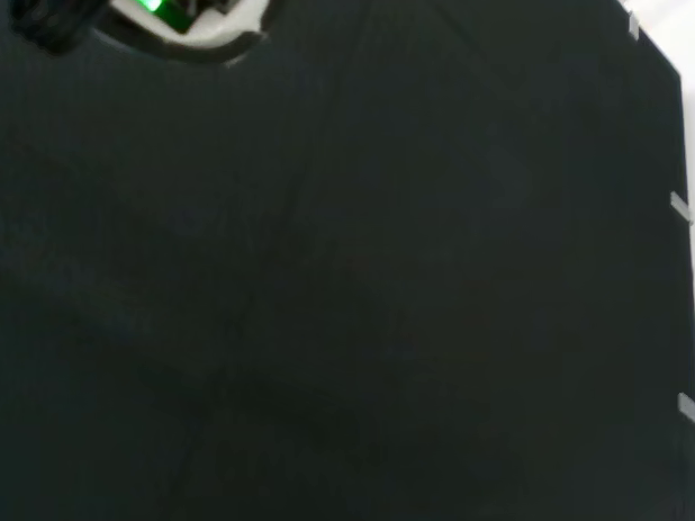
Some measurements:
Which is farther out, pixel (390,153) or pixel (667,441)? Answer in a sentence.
Between pixel (390,153) and pixel (667,441), the greater distance from the camera belongs to pixel (667,441).

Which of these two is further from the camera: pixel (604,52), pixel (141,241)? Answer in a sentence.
Between pixel (141,241) and pixel (604,52), the one that lies farther from the camera is pixel (604,52).

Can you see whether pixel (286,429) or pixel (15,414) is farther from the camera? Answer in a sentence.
Given pixel (286,429) and pixel (15,414), the farther one from the lens is pixel (286,429).

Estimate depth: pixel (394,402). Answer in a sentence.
The camera sees pixel (394,402) at a depth of 42.5 centimetres.

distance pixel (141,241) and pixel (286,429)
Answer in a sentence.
The distance separating pixel (141,241) and pixel (286,429) is roughly 12.5 centimetres.

